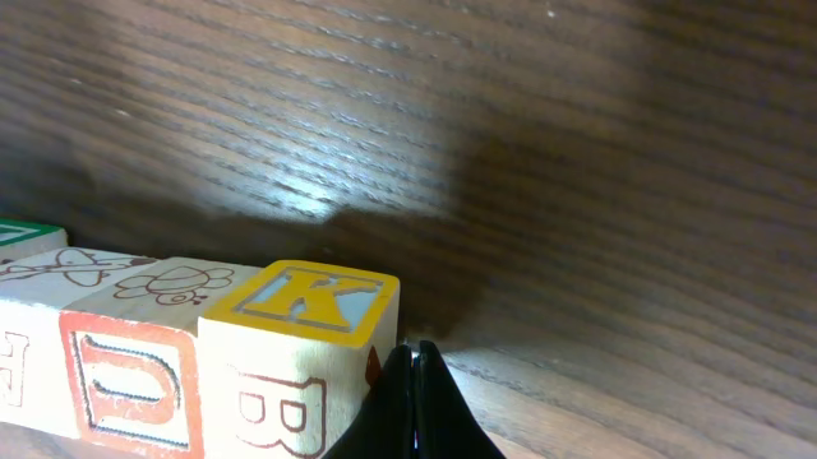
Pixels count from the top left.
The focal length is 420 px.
Q: Determine the left-right offset of the block seen at (299, 332) from the fingertips. Report lengths in centimetres. A rough figure will do.
A: 2 cm to the left
